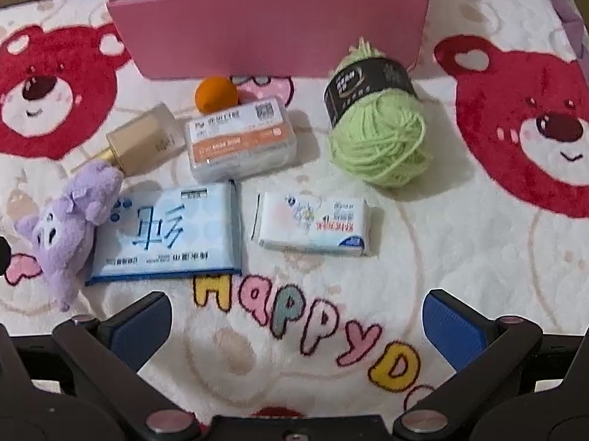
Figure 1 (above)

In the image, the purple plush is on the left.
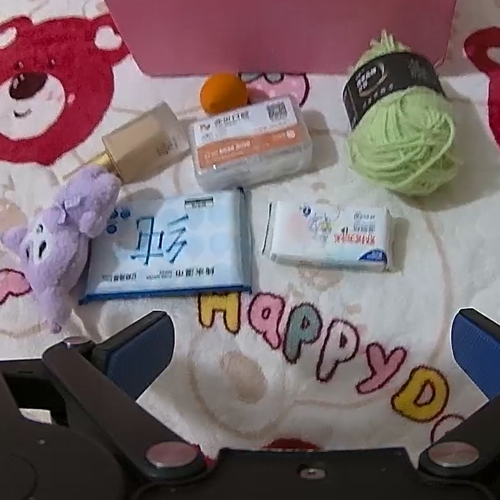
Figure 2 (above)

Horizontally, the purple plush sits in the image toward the left.
